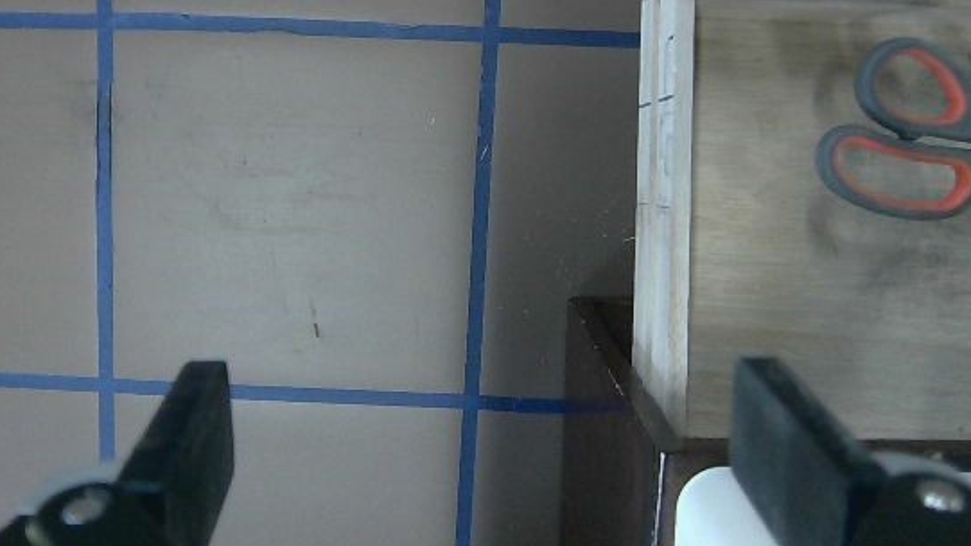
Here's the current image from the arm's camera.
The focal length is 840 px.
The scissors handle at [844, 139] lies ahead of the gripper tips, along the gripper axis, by 26 centimeters.
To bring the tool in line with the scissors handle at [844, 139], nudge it right.
